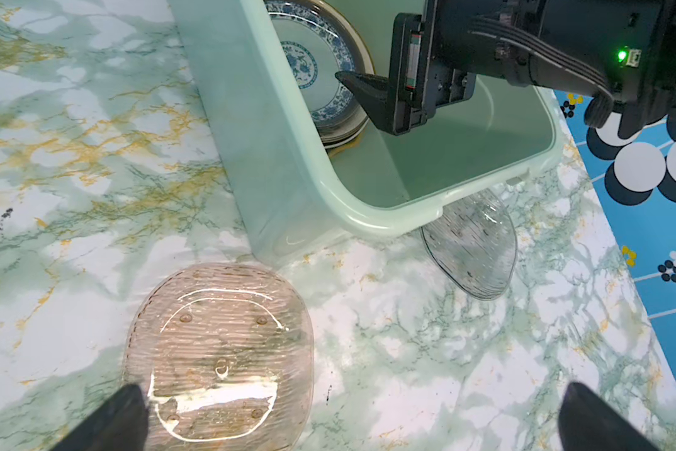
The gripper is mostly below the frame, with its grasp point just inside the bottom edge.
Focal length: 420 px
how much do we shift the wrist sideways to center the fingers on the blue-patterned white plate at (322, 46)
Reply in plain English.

2.6 centimeters to the left to line up with the blue-patterned white plate at (322, 46).

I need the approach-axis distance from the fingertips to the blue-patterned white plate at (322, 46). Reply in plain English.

About 41.6 centimeters, forward only.

